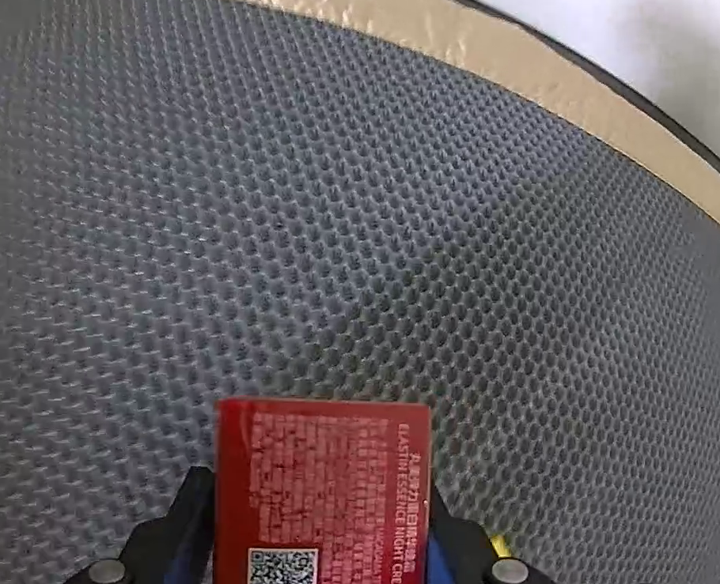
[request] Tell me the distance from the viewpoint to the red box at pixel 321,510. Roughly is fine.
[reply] Estimated at 9cm.
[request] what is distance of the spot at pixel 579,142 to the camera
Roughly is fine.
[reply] Depth: 20cm.
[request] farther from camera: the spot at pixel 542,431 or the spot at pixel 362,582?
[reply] The spot at pixel 542,431 is farther.
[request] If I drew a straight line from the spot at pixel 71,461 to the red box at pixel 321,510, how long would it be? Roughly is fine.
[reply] About 7cm apart.
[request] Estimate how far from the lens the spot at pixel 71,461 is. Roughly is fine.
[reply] Somewhere near 11cm.
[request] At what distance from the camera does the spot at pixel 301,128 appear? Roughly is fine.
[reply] I'd estimate 16cm.
